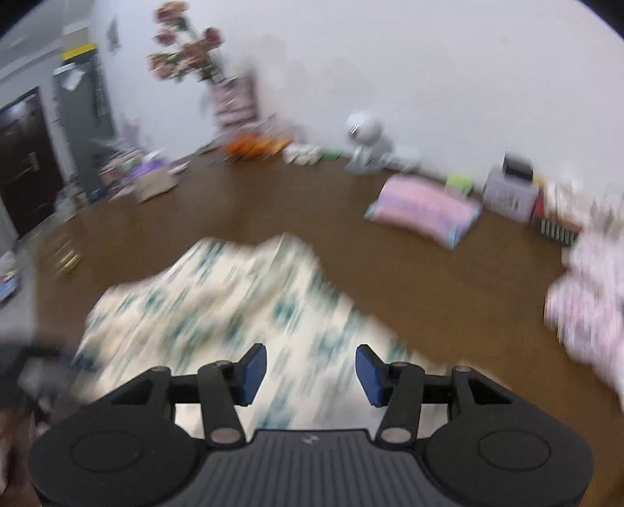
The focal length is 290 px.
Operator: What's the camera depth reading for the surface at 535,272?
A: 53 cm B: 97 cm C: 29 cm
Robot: C
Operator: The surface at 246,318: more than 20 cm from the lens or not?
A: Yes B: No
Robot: A
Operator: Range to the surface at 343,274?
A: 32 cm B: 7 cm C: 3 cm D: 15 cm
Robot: A
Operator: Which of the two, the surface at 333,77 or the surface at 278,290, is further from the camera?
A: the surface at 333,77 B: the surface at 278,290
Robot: A
